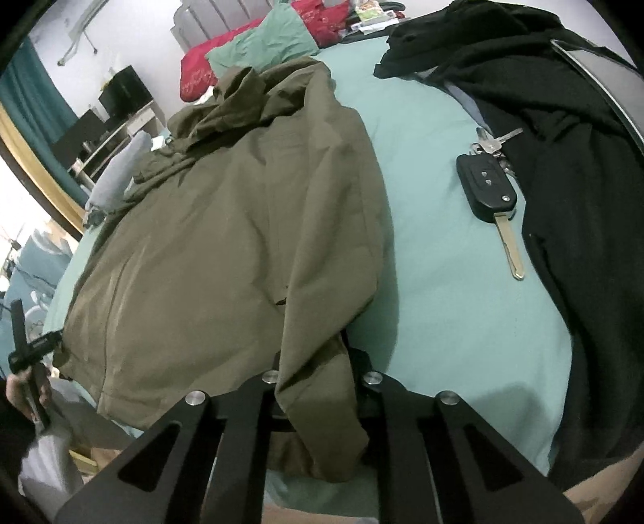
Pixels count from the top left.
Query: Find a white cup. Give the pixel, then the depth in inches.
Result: Not visible.
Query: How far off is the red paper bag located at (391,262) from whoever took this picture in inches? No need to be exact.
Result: Not in view.
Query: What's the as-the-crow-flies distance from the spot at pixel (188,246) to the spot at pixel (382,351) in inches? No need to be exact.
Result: 7
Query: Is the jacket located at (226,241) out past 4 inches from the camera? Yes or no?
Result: Yes.
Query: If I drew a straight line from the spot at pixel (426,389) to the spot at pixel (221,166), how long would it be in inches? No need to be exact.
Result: 12
